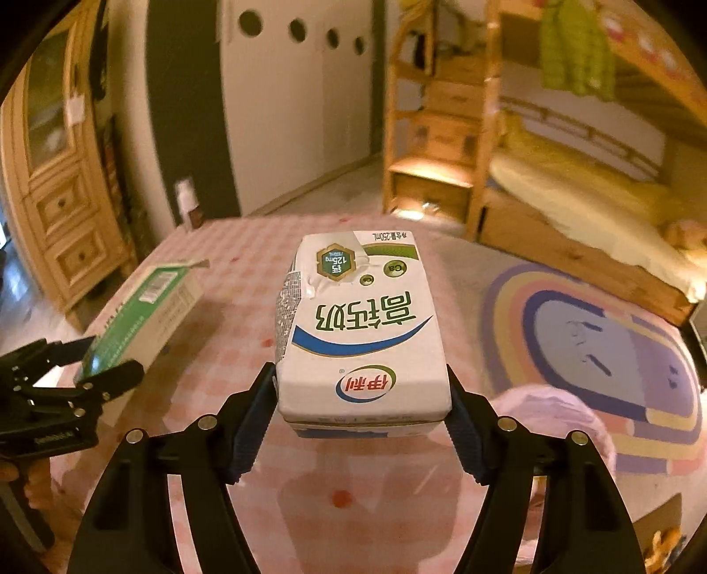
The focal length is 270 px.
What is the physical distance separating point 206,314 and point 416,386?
23.4 centimetres

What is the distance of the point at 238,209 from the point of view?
122.4 centimetres

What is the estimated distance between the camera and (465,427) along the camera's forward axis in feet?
0.254

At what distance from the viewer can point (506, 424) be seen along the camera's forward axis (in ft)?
0.231

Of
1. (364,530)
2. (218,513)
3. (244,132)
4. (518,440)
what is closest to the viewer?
(218,513)

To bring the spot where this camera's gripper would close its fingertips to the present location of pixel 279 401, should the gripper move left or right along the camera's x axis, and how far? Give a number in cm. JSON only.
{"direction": "left", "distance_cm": 3.0}

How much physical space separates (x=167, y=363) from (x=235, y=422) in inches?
7.32

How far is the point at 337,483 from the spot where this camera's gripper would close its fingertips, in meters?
0.076

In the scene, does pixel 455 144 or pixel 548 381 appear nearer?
pixel 548 381

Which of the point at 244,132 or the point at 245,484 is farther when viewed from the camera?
the point at 244,132

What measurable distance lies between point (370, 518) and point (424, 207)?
141.5cm

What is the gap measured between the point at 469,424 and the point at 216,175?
1.303 m

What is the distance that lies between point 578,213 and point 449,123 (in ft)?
2.663

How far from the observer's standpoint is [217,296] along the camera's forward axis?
10.54 inches

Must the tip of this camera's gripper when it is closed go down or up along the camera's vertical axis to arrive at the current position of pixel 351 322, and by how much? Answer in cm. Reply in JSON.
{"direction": "up", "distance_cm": 2.8}

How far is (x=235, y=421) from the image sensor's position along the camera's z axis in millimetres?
73

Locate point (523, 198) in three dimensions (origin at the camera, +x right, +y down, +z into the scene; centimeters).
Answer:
(69.1, -42.4, 91.9)

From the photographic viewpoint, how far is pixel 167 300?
0.161m

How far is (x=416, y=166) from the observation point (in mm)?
1214

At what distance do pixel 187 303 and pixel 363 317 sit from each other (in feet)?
0.484

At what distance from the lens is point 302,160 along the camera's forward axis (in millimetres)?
1500

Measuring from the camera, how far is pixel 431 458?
150 mm

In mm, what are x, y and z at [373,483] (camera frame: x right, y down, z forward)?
(10, 111, 139)

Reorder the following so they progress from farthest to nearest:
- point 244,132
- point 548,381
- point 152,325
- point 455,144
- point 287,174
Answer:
point 287,174 > point 455,144 > point 244,132 > point 548,381 > point 152,325

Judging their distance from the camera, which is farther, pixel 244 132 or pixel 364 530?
pixel 244 132

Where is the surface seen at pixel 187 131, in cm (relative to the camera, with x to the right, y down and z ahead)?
(-68.0, -67.7, 77.5)

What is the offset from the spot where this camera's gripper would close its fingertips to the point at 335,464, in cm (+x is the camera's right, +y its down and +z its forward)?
(-1.5, 6.6, 1.9)
